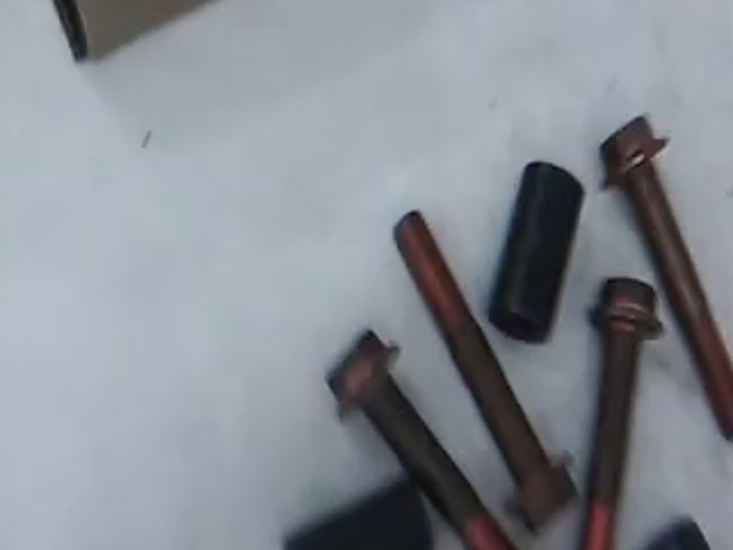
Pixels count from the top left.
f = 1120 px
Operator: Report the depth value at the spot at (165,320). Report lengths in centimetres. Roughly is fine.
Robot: About 26cm.
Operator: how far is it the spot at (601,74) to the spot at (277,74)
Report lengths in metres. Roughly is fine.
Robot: About 0.08m.
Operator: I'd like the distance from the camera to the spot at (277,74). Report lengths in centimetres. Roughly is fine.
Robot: About 27cm.
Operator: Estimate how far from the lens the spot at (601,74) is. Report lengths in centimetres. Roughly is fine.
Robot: About 28cm.
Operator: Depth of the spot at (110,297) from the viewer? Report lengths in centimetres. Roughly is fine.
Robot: About 26cm.
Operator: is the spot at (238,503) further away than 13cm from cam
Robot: Yes.
